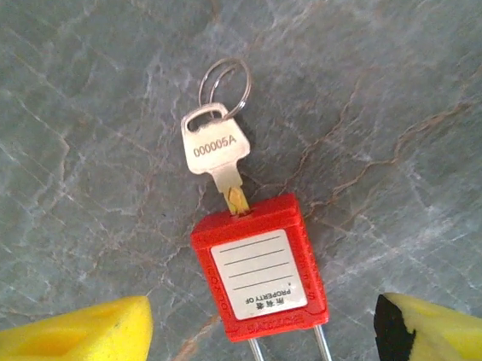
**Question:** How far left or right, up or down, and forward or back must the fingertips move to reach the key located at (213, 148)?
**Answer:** 16 millimetres to the left, 33 millimetres up and 42 millimetres forward

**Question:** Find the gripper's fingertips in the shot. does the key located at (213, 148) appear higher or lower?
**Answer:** higher

